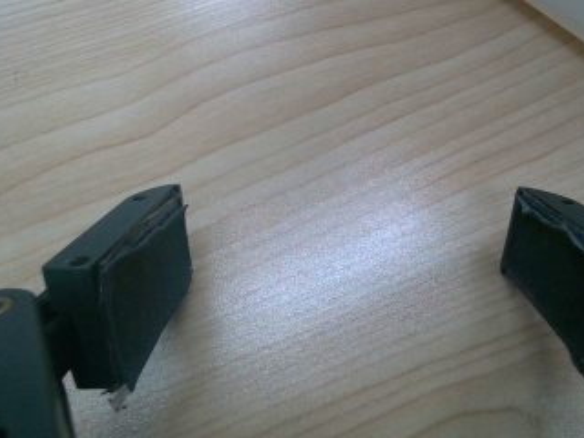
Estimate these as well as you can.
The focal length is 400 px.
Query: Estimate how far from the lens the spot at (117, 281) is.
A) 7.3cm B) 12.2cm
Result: A
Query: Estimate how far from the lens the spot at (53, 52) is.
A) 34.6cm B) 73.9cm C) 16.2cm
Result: C
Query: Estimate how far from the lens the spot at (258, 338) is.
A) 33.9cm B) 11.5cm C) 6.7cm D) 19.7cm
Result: B
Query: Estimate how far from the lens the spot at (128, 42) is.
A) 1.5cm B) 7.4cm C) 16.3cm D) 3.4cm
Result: C
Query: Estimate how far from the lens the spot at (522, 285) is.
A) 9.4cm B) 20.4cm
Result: A
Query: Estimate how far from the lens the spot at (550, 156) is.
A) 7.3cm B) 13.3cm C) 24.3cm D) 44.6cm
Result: B
